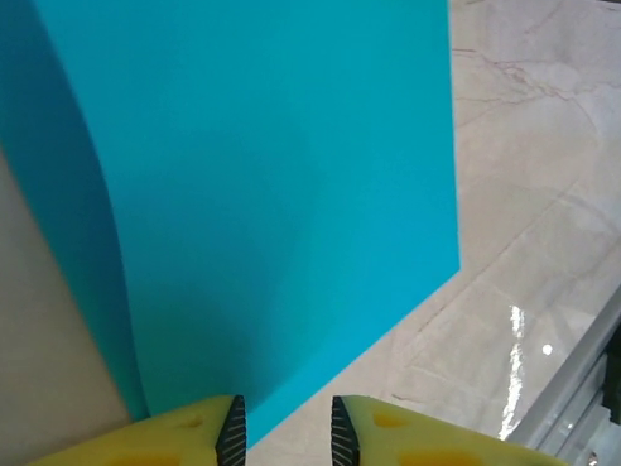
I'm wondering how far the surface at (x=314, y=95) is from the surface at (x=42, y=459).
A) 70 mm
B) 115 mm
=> A
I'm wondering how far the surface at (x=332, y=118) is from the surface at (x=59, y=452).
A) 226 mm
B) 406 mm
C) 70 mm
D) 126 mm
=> C
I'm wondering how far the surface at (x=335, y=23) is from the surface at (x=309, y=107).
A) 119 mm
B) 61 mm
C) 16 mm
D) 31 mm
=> C
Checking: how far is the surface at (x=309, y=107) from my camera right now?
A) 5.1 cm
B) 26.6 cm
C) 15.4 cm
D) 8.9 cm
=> D
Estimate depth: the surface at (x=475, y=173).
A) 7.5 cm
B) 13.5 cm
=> B
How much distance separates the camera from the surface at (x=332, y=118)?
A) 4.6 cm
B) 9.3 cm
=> B
